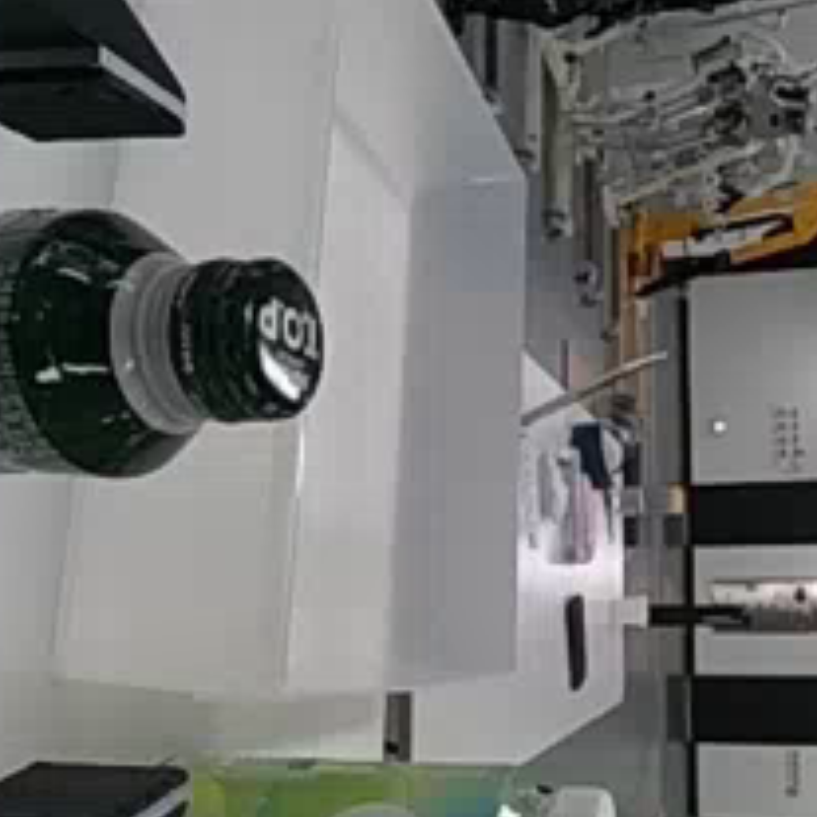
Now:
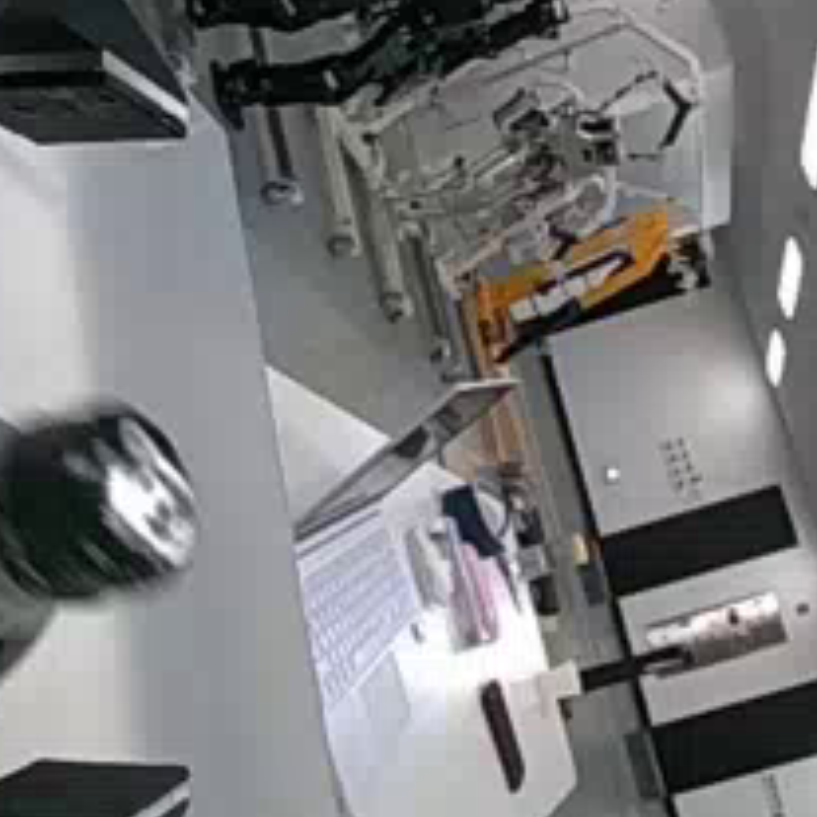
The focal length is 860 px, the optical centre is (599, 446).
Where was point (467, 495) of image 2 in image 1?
[594, 432]
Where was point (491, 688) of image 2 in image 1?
[575, 600]
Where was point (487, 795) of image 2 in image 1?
[552, 687]
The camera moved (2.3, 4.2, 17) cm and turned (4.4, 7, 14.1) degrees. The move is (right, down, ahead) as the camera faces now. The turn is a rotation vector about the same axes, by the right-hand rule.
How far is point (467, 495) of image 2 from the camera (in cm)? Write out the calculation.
Same point in image 1: (594, 432)
Lens distortion: small
With the camera's turn undone = (594, 432) rotated by (-4.4, -7, -14.1) degrees = (494, 512)
Parallax in x = 494 − 467 = 27 px
Pixels from centre = 494 − 599 = -105 px
Depth = (focal length × move right − pixels from centre × move ahead) / parallax = (860 × 2.3 − (-105) × 17) / 27 = (1978 − (-1785)) / 27 = 3763 / 27 = 139.4 cm
